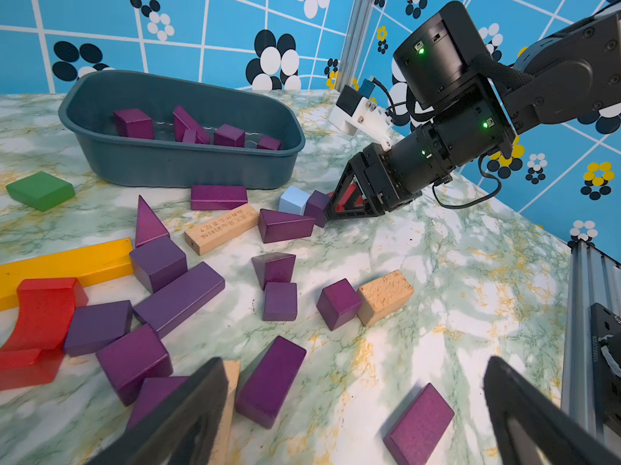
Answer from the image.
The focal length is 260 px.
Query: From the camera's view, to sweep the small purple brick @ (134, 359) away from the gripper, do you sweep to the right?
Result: no
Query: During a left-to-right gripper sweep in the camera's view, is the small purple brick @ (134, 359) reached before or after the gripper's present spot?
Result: before
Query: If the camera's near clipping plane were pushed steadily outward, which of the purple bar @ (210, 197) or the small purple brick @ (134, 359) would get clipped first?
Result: the small purple brick
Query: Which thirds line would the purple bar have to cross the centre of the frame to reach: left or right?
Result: right
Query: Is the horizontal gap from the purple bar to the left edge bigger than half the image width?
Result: no
